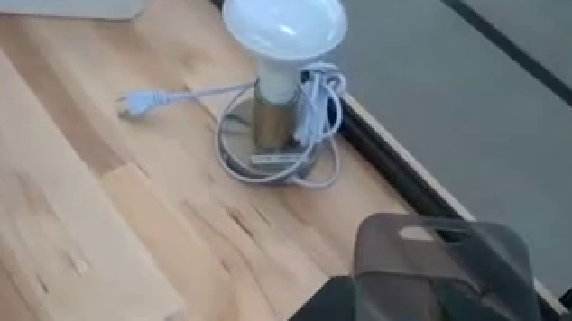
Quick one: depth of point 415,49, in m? 2.053
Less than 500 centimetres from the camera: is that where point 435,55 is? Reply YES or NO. YES.
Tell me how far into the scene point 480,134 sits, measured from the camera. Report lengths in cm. 182.4
